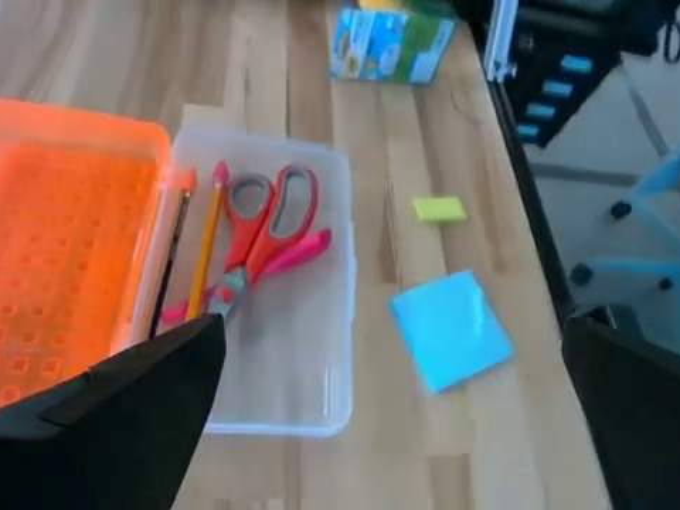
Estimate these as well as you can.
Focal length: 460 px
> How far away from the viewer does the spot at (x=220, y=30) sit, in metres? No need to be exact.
roughly 0.47 m
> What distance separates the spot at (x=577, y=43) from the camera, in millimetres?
roughly 602 mm
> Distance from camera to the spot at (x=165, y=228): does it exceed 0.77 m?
no
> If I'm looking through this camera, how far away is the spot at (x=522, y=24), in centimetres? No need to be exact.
roughly 58 cm
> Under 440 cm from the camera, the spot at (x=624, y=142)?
yes
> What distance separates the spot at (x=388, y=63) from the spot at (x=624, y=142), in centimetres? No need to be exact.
roughly 205 cm
